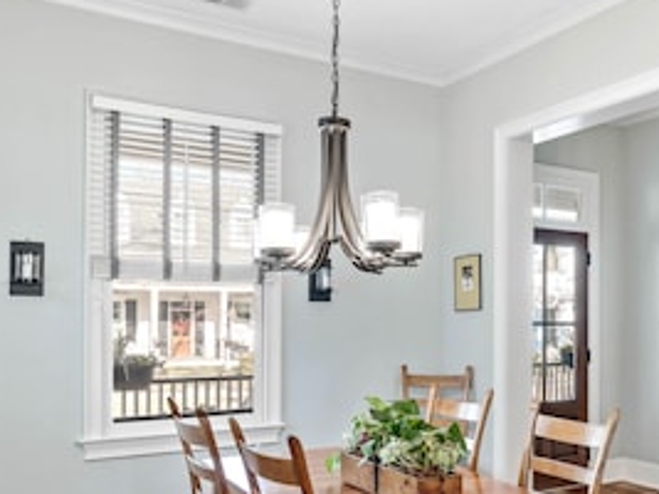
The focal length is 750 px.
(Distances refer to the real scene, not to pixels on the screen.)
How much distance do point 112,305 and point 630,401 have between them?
13.8 feet

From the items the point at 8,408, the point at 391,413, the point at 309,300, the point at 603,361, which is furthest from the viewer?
the point at 603,361

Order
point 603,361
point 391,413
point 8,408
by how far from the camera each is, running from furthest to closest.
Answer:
point 603,361
point 8,408
point 391,413

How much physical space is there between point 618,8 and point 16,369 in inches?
143

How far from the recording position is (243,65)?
4.80 meters

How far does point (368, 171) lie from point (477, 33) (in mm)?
1125

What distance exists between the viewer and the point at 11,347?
4108 millimetres

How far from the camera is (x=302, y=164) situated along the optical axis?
192 inches

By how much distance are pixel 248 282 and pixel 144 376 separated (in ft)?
2.64

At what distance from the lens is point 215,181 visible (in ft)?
15.3

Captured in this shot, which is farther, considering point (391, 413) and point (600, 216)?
point (600, 216)

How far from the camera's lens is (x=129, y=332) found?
443 centimetres

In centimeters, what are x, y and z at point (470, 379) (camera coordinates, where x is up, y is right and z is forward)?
(-81, 87, 446)

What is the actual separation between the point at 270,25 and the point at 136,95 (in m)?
0.87

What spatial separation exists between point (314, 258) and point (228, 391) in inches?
80.4

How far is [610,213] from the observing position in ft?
20.3

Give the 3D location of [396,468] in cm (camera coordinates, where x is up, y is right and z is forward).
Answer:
(-74, 23, 245)

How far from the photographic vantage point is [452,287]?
16.8 feet

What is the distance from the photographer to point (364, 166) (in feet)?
16.7

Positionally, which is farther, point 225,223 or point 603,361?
point 603,361

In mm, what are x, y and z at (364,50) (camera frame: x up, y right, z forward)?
(1248, 251, 4986)

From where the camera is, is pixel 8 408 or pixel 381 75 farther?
pixel 381 75

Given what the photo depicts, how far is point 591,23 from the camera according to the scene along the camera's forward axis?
4.06m
